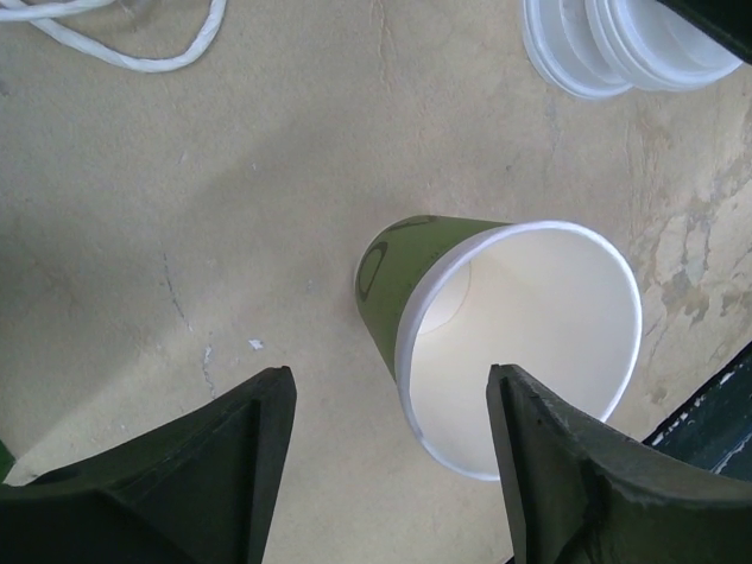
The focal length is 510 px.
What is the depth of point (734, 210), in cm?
33.3
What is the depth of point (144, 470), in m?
0.073
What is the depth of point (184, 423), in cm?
9.8
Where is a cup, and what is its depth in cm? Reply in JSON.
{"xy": [484, 293], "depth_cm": 26.2}
